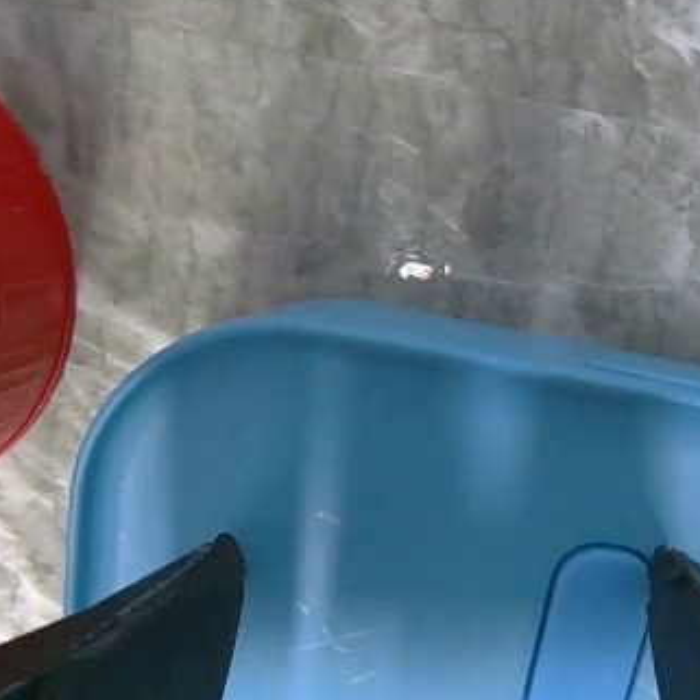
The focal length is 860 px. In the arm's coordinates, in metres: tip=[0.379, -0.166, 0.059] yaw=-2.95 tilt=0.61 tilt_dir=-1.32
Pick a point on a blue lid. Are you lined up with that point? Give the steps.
Blue lid: at (448, 496)
Where the gripper would land if lowered straight down: (443, 561)
Offset right in the image ≈ 0.000 m
Offset up in the image ≈ 0.012 m
Image right, in the arm's axes = (cos(yaw), sin(yaw)) = (cos(-2.95), sin(-2.95)) = (-0.982, -0.190)
Image up, in the arm's axes = (-sin(yaw), cos(yaw)) = (0.190, -0.982)
Move = offset right * image right + offset up * image up = 0.000 * (-0.982, -0.190) + 0.012 * (0.190, -0.982) = (0.002, -0.012) m
New position = tip + move = (0.379, -0.166) + (0.002, -0.012) = (0.381, -0.178) m
Length of the move = sqrt(0.002^2 + (-0.012)^2) = 0.012 m
Lined up (within 0.02 m)? 0.012 < 0.02, so yes
